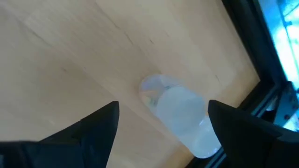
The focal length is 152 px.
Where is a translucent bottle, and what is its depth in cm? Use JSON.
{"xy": [180, 118], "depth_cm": 10.5}
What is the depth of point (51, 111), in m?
0.128
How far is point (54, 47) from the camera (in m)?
0.116
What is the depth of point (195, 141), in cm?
11.5
